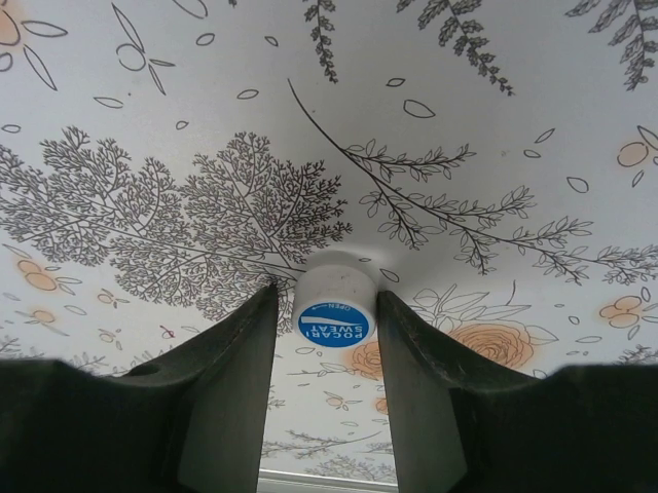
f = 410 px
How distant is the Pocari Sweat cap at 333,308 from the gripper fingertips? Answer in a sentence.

The Pocari Sweat cap at 333,308 is located 0.6 in from the end effector's fingertips.

